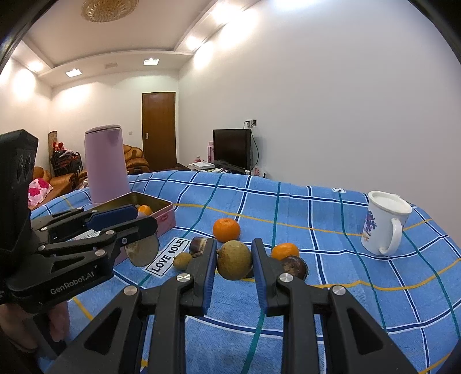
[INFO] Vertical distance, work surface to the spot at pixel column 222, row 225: 26 millimeters
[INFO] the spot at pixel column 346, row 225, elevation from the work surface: 0 millimeters
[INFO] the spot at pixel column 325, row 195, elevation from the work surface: 45 millimeters
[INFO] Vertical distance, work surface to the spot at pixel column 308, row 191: 47 millimeters
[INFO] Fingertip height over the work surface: 95 millimeters
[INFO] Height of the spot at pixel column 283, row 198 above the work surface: 31 millimeters
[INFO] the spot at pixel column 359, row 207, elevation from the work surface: 33 millimeters
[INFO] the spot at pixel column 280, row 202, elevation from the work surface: 24 millimeters
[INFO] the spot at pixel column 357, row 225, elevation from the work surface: 0 millimeters
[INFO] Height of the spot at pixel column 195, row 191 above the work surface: 30 millimeters
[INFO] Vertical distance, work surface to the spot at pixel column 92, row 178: 86 millimeters
